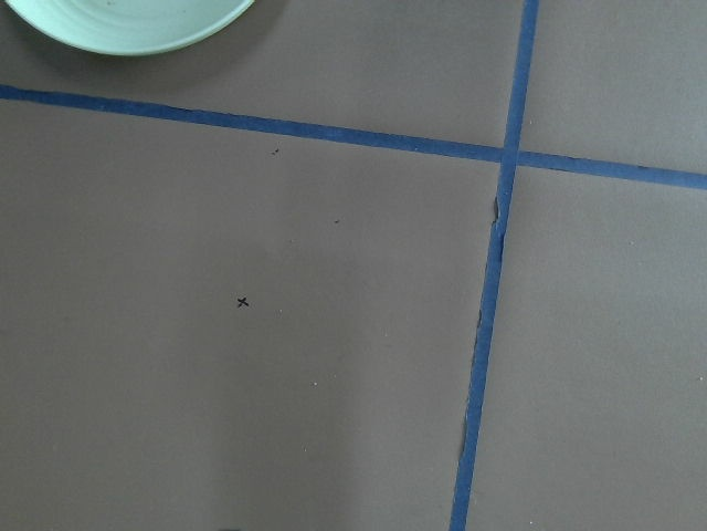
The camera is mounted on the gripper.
A string stretched from point (354,123) to point (466,436) would measure 22.7 cm.
Point (466,436) has a depth from the camera of 34.4 cm.
From the lens, point (235,415) is about 35.3 cm away.
